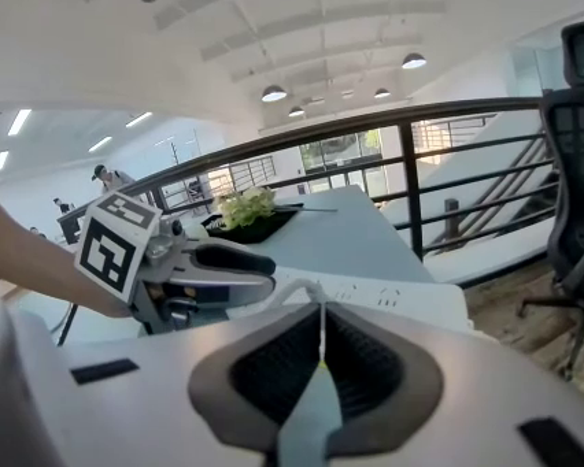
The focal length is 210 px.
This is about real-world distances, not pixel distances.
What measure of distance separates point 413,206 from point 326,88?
6666 mm

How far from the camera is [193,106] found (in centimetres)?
391.0

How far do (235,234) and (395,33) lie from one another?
20.216ft

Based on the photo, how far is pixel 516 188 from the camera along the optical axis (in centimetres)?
182.9

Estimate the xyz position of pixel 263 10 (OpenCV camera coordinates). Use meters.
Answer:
(-0.705, -3.955, 2.489)

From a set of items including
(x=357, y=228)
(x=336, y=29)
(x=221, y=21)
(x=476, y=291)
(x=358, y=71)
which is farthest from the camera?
(x=358, y=71)

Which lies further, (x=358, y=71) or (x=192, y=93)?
(x=358, y=71)

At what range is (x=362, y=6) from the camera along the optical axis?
2487 millimetres

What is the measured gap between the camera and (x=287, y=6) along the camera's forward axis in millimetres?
2454

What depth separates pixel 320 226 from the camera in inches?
17.77

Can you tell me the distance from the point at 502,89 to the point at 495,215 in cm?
249.0

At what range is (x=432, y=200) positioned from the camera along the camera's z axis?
84.41 inches

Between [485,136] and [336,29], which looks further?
[336,29]

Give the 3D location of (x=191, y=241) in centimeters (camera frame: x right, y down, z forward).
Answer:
(-12.6, 1.3, 25.6)

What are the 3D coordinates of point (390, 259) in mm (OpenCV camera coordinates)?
(137, 40, 275)

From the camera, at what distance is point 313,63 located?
4526mm

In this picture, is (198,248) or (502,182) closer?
(198,248)

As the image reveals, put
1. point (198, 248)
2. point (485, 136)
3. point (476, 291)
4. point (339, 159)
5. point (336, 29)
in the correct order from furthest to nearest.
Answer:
point (339, 159) > point (336, 29) > point (485, 136) > point (476, 291) > point (198, 248)

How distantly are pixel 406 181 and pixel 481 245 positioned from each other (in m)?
0.819

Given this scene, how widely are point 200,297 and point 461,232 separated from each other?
10.242 ft

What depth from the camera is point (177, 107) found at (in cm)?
349.0

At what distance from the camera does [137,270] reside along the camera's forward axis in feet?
0.603

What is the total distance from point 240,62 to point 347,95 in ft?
12.127
